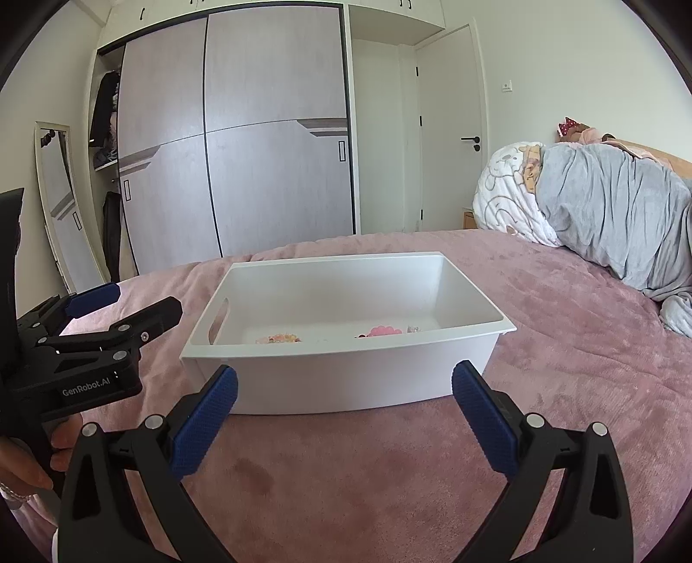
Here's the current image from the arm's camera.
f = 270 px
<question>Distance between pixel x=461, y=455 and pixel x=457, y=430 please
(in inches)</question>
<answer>1.2 inches.</answer>
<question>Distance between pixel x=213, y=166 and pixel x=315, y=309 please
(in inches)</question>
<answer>57.9 inches.</answer>
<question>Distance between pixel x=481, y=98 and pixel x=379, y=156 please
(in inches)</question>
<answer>42.8 inches.</answer>
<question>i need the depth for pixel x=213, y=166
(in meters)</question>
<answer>1.355 meters.</answer>
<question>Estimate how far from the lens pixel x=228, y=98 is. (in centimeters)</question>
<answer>119.8 centimeters.</answer>
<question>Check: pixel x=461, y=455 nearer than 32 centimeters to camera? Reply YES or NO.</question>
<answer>YES.</answer>
